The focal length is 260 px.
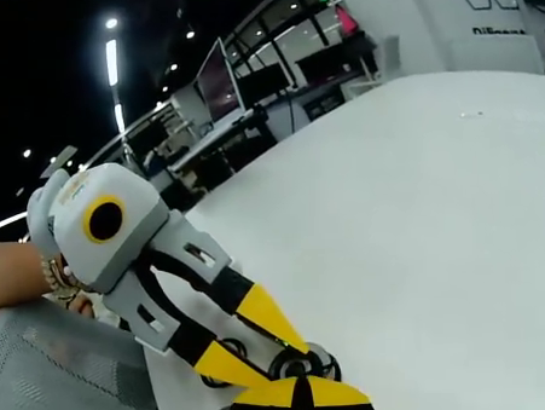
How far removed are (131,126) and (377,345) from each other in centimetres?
574.4

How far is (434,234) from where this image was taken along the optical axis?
175 millimetres

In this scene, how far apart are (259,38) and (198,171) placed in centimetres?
234.6

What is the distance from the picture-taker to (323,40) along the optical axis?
2880mm

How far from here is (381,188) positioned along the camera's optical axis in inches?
10.53

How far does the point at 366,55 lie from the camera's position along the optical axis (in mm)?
1875

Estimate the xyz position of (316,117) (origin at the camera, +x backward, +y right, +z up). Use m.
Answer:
(-1.994, 0.335, 0.721)

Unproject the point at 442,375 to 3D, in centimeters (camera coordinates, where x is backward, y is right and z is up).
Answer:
(-9.0, 8.9, -8.7)

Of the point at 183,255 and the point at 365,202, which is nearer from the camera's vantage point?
the point at 183,255

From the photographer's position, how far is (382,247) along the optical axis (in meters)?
0.19

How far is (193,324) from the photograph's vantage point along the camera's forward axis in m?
0.13

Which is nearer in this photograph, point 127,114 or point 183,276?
point 183,276

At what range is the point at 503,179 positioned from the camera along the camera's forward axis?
17.8cm

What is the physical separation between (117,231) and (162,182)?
12.608 feet

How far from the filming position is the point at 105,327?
0.25 meters

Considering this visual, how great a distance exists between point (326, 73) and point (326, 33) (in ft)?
2.46

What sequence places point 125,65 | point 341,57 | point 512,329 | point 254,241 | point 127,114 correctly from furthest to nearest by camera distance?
point 127,114, point 125,65, point 341,57, point 254,241, point 512,329

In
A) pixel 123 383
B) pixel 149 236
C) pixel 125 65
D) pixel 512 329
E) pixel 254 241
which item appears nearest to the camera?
pixel 512 329

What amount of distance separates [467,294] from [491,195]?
0.12 m

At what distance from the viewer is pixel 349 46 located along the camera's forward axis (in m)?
1.90

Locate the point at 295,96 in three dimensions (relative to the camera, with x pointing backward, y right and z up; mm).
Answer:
(-1947, 163, 891)

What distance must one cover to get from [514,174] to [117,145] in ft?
18.91

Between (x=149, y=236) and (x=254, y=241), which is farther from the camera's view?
(x=254, y=241)
